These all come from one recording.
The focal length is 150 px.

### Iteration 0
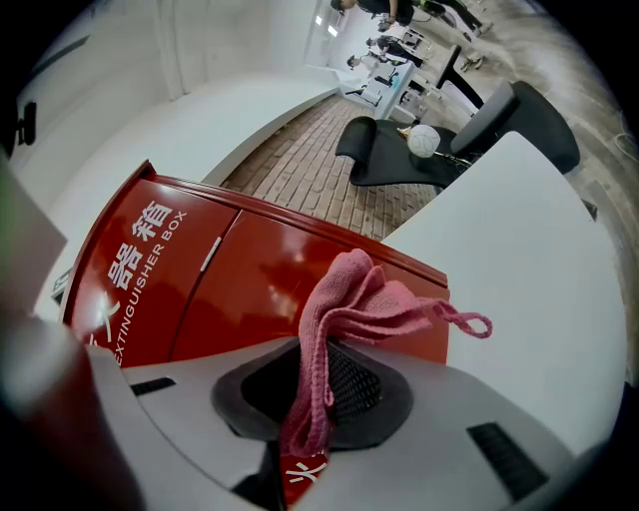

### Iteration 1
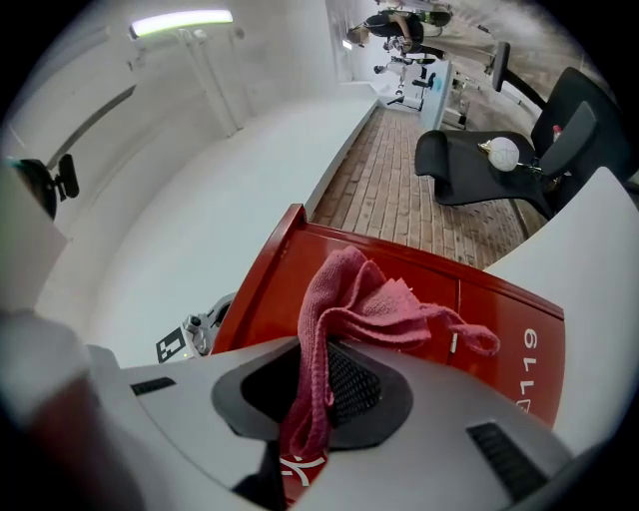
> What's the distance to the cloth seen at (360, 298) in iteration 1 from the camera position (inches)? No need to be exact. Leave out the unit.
4
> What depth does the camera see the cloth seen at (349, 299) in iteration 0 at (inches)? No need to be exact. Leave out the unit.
4
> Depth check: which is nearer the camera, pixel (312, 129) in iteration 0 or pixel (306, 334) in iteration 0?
pixel (306, 334) in iteration 0
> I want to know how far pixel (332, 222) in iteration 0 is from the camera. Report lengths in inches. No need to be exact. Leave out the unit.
27
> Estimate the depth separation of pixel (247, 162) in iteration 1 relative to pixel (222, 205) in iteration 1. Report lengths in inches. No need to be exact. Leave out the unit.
7
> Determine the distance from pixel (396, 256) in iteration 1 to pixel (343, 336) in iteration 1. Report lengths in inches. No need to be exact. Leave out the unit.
4
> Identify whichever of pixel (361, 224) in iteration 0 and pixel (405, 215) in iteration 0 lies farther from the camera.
pixel (405, 215) in iteration 0
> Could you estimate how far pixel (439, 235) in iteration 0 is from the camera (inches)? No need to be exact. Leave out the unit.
10
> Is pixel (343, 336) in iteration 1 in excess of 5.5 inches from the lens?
No.
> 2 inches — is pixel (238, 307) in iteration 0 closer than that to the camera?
No.
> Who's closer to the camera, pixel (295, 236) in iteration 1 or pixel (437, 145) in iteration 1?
pixel (295, 236) in iteration 1
